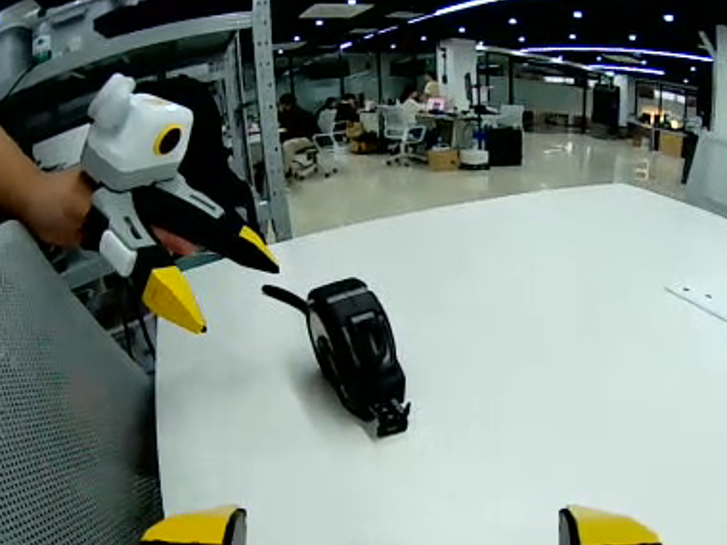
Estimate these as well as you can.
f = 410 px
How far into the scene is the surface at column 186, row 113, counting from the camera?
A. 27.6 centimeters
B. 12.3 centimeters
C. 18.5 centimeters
A

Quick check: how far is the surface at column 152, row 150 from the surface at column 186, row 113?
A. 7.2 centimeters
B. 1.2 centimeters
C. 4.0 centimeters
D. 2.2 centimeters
C

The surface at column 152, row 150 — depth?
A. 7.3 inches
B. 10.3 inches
B

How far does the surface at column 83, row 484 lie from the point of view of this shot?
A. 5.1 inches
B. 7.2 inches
B

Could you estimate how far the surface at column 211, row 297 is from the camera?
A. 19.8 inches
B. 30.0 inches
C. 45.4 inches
A

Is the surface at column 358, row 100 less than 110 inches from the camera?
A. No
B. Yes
A

